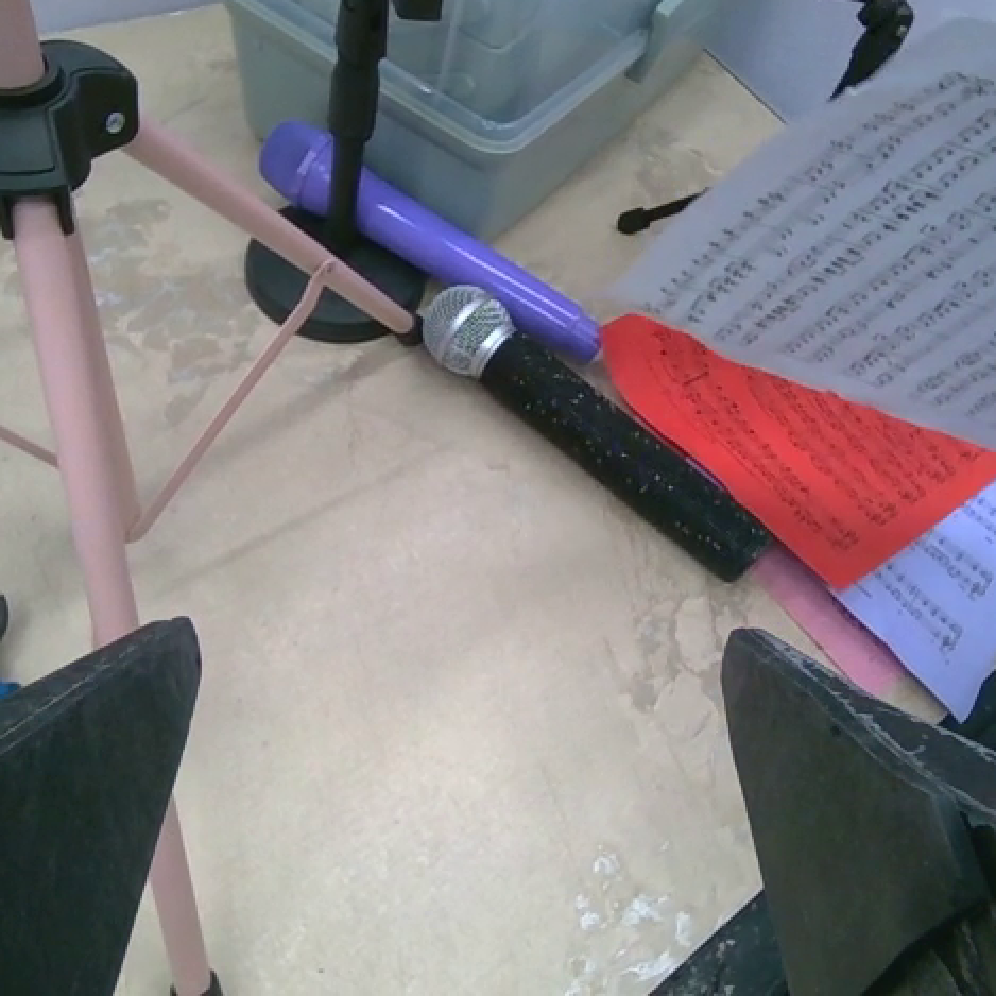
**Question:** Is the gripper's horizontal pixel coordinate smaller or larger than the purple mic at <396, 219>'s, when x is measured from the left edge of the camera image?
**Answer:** Larger

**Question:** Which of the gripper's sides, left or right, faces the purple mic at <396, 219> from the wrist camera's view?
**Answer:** Left

